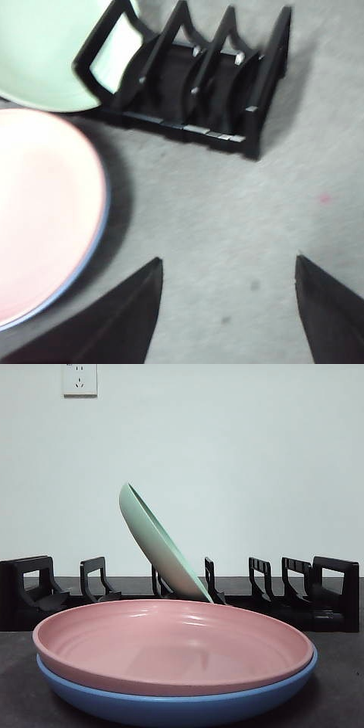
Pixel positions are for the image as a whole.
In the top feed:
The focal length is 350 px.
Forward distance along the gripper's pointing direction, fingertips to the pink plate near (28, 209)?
Approx. 0.191 m.
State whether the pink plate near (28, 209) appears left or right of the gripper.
Easy: left.
